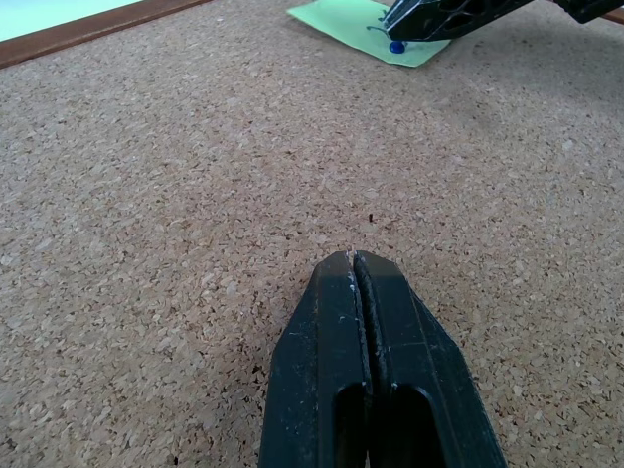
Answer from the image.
Depth check: which is nearer the camera, the point at <403, 95> or the point at <216, 345>? Answer: the point at <216, 345>
Report the point-to-point distance between the point at <403, 95> and the point at <598, 148>. Answer: 8.0 centimeters
Camera-to-point at <598, 148> range? Answer: 15.3 centimeters
Let me know how far beyond the point at <80, 387> the point at <461, 128> sits along the viewing direction. Answer: 6.7 centimeters
Looking at this photo, what's the depth of the point at <306, 242>? Answer: 11.5 centimeters
I'm checking: the point at <214, 454> further than 20 centimeters from the camera? Return a boolean. Answer: false
